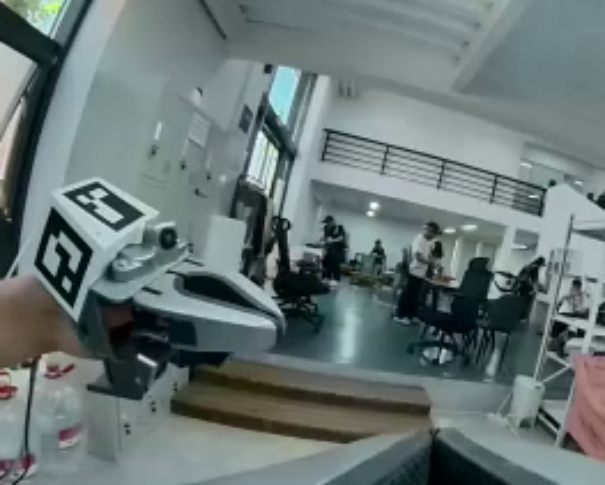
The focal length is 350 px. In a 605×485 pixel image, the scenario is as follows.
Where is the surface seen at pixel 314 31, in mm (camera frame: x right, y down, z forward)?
(1, -1977, 3100)

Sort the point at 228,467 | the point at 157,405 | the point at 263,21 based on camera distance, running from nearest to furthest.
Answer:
the point at 228,467, the point at 157,405, the point at 263,21

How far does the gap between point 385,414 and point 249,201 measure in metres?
3.199

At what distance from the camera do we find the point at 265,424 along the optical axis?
243.0 centimetres

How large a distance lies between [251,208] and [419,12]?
316.9 cm

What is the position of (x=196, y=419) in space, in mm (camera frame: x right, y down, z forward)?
(-825, 1244, 2468)

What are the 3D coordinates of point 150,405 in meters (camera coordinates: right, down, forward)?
(-1.027, 1.010, 2.202)

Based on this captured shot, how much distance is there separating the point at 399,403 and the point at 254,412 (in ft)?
3.821

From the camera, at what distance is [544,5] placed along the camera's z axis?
165.5 centimetres

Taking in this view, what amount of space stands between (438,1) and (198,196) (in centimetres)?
218.1

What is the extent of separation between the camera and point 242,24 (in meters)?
3.261

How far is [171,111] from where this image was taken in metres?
1.998

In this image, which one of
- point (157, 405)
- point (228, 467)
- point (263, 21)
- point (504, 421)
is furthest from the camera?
point (263, 21)

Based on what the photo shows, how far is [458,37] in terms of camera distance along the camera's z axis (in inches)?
96.05

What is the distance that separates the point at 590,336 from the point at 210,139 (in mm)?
3373

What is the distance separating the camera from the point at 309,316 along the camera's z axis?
4.729m

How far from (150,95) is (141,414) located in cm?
180.9

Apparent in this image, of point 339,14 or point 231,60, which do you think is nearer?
point 339,14

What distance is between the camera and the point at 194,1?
2613 mm

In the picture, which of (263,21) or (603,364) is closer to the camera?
(603,364)

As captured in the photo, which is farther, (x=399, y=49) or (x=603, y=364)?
(x=399, y=49)

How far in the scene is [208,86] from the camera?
10.779 feet

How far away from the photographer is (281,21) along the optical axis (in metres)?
3.094
